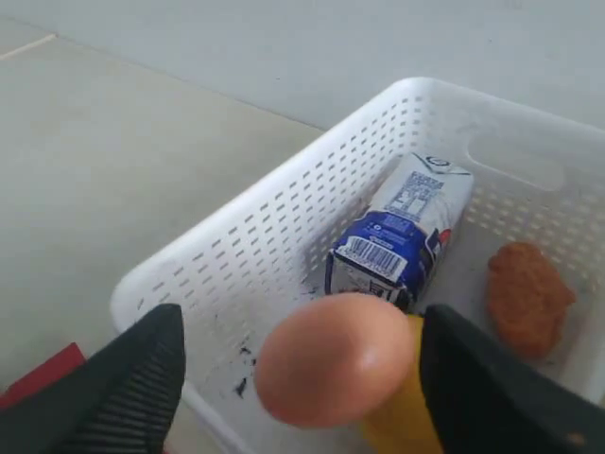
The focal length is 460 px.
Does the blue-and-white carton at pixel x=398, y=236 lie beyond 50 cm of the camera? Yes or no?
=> No.
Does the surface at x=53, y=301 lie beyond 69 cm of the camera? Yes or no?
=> No.
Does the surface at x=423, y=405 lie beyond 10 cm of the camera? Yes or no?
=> Yes.
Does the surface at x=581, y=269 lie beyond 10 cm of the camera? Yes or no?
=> Yes.
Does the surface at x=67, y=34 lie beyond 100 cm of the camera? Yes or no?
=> No.
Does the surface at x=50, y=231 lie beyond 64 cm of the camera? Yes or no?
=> No.
